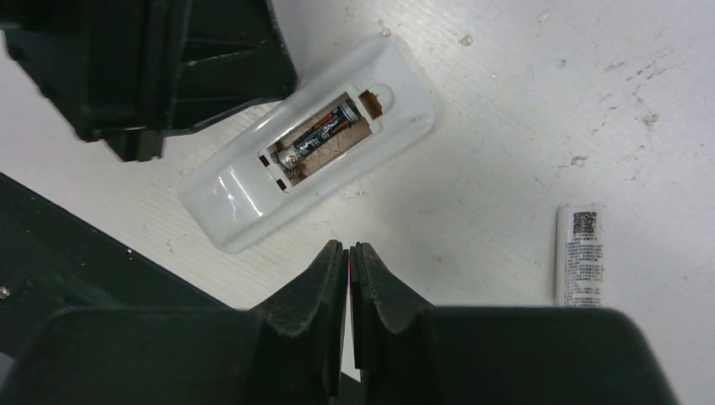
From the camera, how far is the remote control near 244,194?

approx. 19.9 cm

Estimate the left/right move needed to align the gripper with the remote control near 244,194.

left: 5.6 cm

